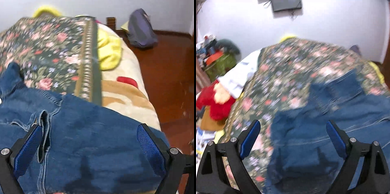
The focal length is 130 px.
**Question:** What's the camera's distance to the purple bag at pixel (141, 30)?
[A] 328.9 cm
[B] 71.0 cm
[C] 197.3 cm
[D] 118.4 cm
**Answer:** D

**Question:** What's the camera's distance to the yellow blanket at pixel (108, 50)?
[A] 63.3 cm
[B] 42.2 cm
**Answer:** B

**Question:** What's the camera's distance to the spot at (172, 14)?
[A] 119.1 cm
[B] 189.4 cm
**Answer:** A

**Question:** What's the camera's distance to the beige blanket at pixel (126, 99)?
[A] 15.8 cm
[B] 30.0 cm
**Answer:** B

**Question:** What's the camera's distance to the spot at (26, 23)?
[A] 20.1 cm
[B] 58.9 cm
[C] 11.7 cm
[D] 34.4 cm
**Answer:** B

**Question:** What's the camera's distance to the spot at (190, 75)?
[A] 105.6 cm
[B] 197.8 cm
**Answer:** A

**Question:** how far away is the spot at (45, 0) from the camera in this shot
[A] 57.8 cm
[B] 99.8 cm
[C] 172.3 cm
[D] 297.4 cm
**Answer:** B

